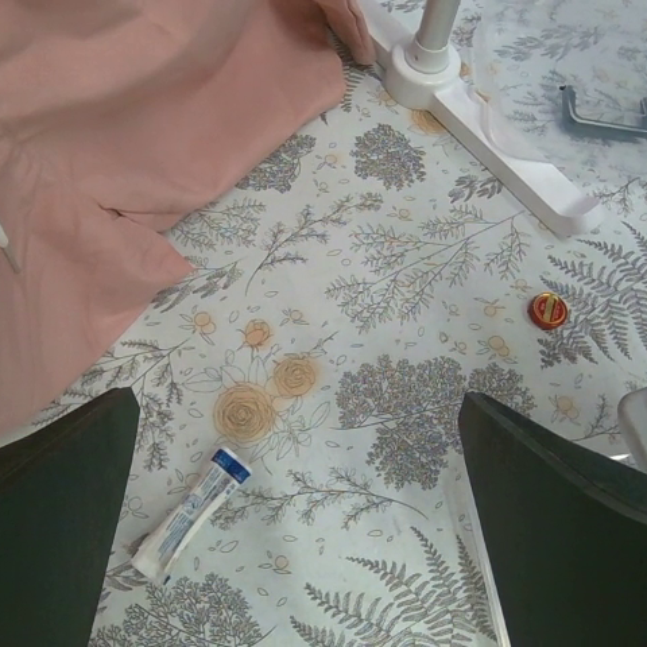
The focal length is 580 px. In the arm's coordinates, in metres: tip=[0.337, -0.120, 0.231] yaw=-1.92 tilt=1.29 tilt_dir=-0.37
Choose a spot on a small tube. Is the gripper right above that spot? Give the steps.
Small tube: pixel (161, 549)
Spot straight below the gripper: (284, 509)
Error right in the picture ≈ -0.069 m
Error up in the picture ≈ -0.024 m
Picture right, in the arm's axes = (cos(yaw), sin(yaw)) = (cos(-1.92), sin(-1.92)) = (-0.342, -0.940)
Picture up, in the arm's axes = (-sin(yaw), cos(yaw)) = (0.940, -0.342)
Move = error right × picture right + error up × picture up = -0.069 × (-0.342, -0.940) + (-0.024) × (0.940, -0.342) = (0.001, 0.073) m
New position = tip + move = (0.337, -0.120) + (0.001, 0.073) = (0.338, -0.047) m
Distance to move = √(0.001² + 0.073²) = 0.073 m
Lined up (within 0.02 m)? 0.073 ≥ 0.02, so no
